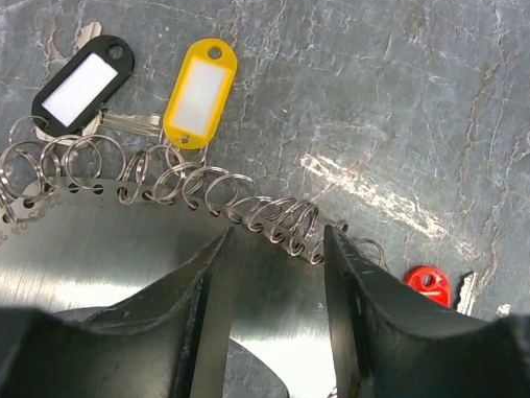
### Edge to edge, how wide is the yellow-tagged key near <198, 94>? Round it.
around 1 inch

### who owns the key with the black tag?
I can't tell who owns it from the photo.

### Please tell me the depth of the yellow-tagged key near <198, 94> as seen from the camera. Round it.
around 7 inches

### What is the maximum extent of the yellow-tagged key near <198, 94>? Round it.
around 2 inches

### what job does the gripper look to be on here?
It seems to be handling keys or the wire rings along the edge of a metal plate.

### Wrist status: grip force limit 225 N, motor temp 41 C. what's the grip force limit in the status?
The grip force limit is 225 N.

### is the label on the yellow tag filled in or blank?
The label on the yellow tag looks blank.

